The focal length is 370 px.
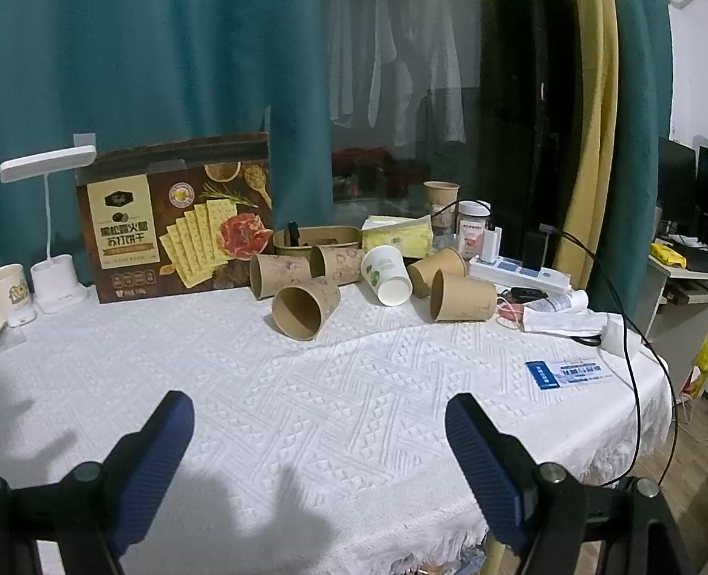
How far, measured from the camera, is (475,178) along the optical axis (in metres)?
1.316

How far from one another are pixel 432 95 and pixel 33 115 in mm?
1430

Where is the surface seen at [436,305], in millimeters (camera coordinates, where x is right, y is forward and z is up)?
(121, 535, -26)

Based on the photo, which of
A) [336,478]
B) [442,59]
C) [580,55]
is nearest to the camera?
[336,478]

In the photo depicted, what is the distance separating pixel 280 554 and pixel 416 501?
11.7 centimetres

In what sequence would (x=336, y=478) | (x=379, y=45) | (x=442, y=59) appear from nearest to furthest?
(x=336, y=478) < (x=379, y=45) < (x=442, y=59)

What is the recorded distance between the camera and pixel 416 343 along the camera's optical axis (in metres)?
0.478

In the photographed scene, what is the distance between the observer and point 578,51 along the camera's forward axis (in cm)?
80.2

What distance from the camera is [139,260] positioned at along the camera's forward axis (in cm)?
55.3

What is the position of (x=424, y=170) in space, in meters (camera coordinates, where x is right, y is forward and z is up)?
(0.287, 1.426, 0.467)

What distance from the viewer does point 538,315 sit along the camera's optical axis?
0.506 m

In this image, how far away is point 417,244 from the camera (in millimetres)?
649

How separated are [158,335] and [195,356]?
88 mm

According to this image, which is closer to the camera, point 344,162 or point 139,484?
point 139,484

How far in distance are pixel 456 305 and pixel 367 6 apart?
1.148 m

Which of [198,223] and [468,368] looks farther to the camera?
[198,223]

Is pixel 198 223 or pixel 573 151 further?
pixel 573 151

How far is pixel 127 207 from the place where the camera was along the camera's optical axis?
1.682 ft

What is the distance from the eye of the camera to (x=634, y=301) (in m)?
0.883

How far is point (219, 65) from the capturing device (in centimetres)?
58.4

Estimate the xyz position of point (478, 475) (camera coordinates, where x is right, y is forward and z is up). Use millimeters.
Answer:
(35, 89, -51)

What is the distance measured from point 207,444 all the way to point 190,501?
6.9 cm

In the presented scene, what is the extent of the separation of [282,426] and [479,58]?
1.396 meters
